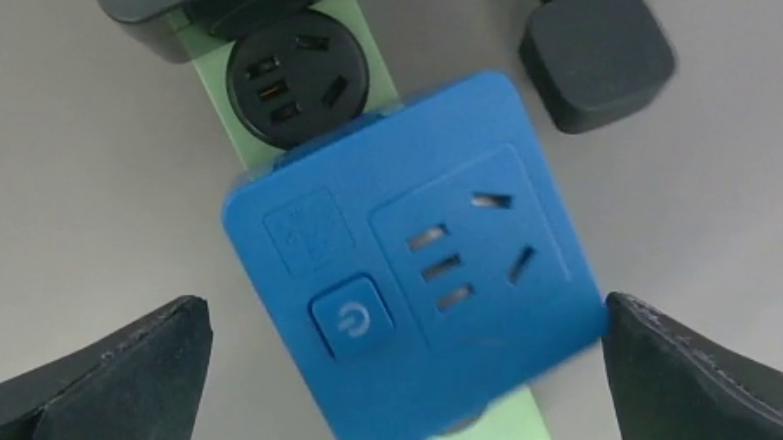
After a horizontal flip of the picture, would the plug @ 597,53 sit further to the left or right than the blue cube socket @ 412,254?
Left
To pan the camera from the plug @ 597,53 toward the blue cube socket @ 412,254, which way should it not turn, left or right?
Right
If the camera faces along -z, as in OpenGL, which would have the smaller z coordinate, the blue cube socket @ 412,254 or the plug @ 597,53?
The plug
